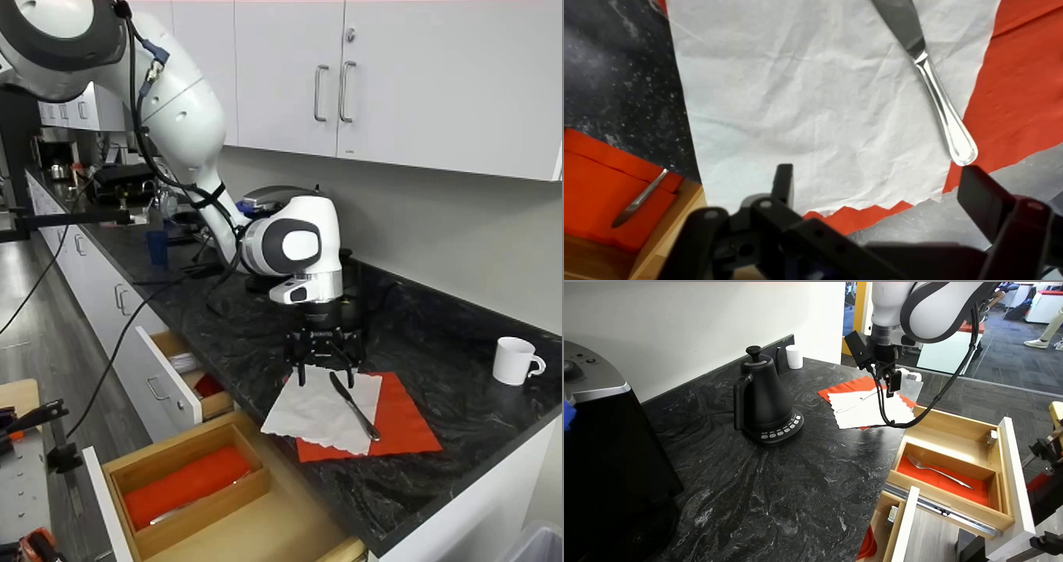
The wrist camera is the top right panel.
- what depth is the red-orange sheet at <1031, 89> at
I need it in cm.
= 23.0
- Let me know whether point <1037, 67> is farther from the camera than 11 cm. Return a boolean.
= true
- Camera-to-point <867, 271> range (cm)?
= 7.3
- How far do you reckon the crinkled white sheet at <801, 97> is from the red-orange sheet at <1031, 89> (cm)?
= 17.6
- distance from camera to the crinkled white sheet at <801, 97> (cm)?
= 20.2
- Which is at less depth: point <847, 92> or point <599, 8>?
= point <599, 8>
